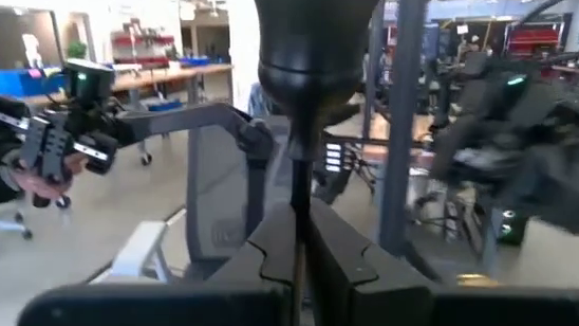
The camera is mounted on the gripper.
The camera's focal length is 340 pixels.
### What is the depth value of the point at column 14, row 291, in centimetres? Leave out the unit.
196.2

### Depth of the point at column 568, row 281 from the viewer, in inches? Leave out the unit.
84.5

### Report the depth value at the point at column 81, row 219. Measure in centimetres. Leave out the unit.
279.3

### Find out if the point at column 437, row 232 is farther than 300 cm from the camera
nope

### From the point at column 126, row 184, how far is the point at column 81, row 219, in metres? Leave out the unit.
0.733

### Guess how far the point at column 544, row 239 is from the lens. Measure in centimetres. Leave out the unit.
256.6

